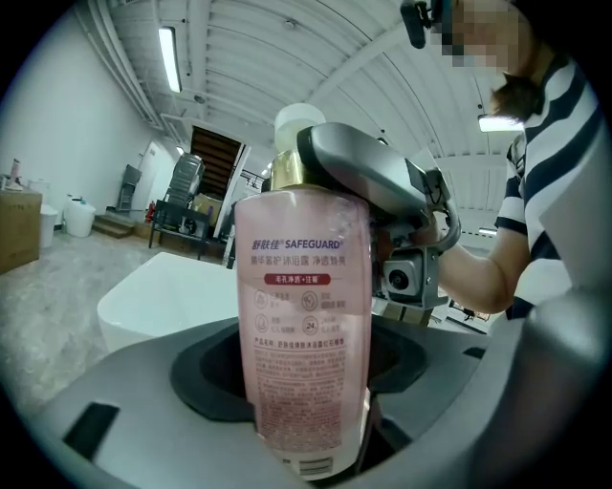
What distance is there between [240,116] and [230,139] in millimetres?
834

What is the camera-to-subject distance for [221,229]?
3014 mm

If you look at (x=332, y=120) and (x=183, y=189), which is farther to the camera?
(x=183, y=189)

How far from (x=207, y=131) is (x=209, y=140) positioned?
0.826 ft

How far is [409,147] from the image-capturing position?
65.87 inches

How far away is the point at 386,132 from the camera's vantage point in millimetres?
1610

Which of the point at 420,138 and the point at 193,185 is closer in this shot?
the point at 420,138

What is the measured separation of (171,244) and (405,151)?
4.473 meters

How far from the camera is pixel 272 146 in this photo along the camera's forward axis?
9.120 feet

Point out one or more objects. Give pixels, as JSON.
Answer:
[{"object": "bottle", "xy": [306, 315]}]

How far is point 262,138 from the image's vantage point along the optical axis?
261.8 centimetres

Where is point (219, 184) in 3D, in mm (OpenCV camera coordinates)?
(-2546, -1818, 3829)

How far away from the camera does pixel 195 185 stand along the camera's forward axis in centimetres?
263.5

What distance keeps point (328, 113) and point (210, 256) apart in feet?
10.806

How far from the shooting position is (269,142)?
2.709 m

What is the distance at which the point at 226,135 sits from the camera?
2.427 metres

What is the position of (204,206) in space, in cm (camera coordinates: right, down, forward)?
(-193.5, -74.0, 244.2)

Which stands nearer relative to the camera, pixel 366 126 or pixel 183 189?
pixel 366 126
